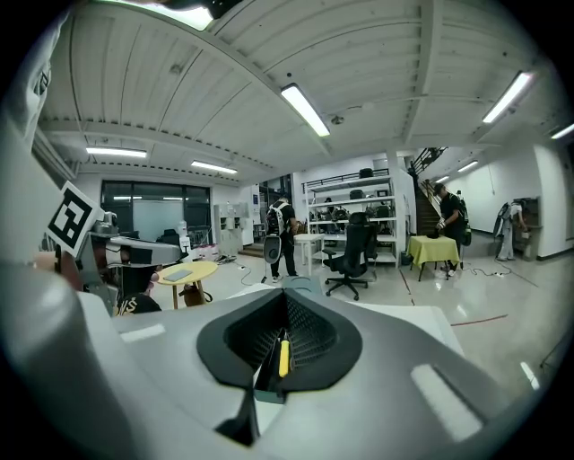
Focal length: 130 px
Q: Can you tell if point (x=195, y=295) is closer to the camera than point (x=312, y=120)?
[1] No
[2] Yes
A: 2
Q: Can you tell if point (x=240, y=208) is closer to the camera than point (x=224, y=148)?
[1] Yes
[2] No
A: 2
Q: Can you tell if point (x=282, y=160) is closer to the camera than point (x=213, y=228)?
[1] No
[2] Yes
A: 2
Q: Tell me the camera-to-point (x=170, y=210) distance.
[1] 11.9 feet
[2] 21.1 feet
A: 1
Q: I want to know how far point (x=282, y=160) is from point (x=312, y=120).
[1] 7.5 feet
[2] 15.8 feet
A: 1
